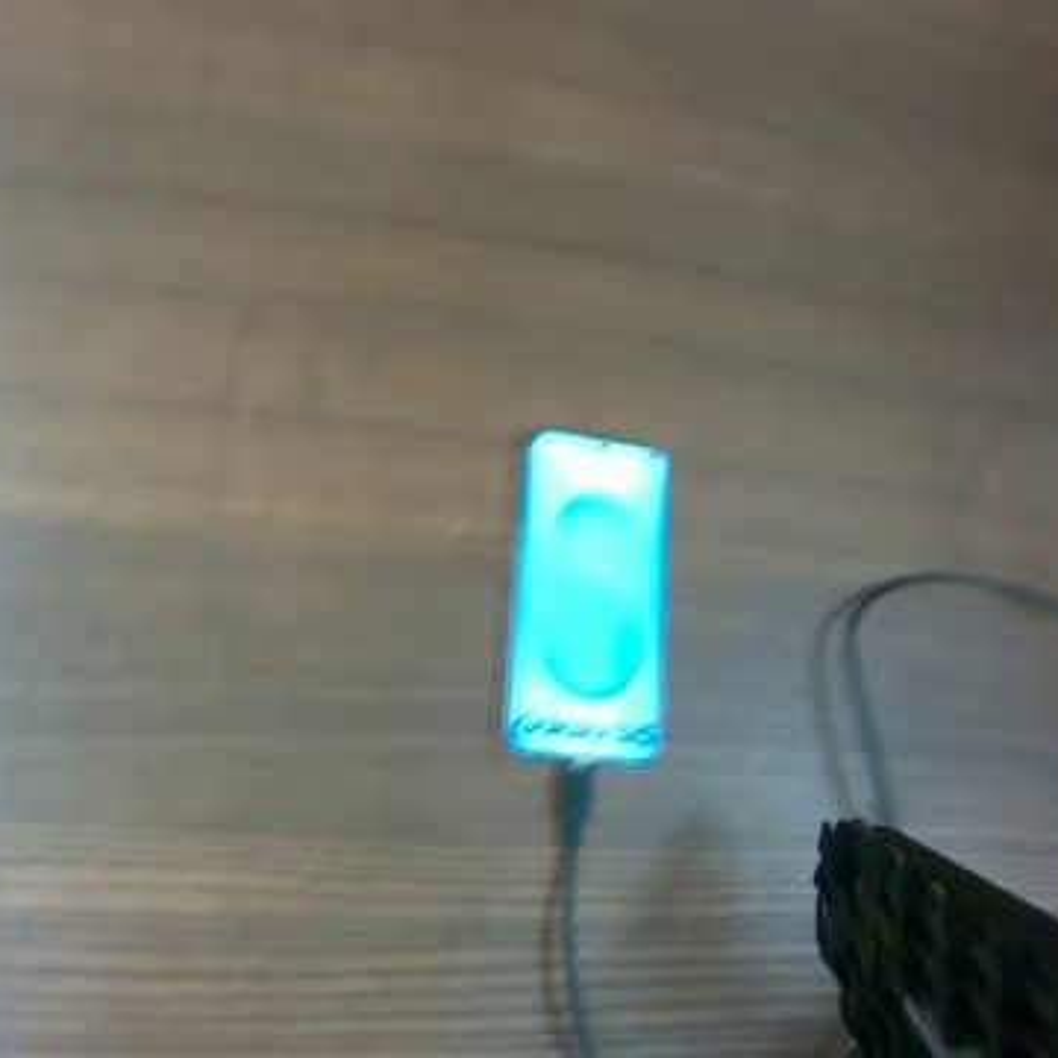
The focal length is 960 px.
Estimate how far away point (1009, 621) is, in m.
0.496
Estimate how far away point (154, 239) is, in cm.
41.9
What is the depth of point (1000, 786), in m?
0.474
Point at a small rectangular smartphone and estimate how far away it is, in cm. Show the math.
Pixel: (583, 715)
Endpoints: (583, 759), (593, 439)
Size in pixels = √((593 − 583)² + (759 − 439)²) = 320 px
True size ≈ 14.5 cm
Depth = focal length × true size / size in pixels = 960 × 14.5 / 320 = 43.5 cm
